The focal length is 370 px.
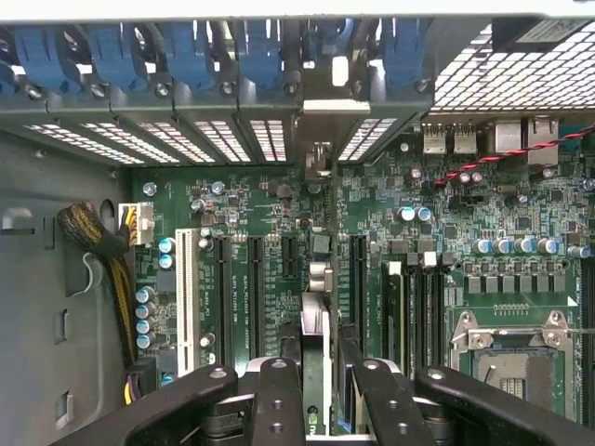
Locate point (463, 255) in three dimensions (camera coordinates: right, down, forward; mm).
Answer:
(103, 17, 224)

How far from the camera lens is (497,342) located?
0.730ft

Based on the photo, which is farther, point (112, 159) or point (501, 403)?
point (112, 159)

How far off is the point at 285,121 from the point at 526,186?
0.173m

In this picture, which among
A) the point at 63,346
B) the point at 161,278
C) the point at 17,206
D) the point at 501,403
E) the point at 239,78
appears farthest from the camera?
the point at 161,278

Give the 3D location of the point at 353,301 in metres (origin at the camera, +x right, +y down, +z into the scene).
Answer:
(0.035, 0.045, 0.223)

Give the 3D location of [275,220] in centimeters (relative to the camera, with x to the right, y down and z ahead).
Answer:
(-1.3, -0.4, 22.4)

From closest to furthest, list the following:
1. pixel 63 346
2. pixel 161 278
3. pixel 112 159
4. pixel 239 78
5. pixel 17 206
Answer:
pixel 239 78 < pixel 17 206 < pixel 63 346 < pixel 112 159 < pixel 161 278

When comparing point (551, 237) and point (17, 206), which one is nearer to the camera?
point (17, 206)

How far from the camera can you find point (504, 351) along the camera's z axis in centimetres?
22.2

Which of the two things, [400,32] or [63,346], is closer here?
[400,32]

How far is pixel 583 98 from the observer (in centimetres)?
16.9

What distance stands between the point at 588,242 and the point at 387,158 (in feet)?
0.445

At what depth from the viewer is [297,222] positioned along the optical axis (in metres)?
0.224

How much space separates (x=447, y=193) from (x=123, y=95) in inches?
7.26

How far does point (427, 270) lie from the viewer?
212mm

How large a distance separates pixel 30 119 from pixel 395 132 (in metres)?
0.133

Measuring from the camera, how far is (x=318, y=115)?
0.122 metres

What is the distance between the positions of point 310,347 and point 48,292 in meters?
0.116

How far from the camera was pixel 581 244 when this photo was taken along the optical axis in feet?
0.736

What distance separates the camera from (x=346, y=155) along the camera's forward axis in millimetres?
199

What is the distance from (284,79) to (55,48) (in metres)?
0.064

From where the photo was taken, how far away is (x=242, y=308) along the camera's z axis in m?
0.223
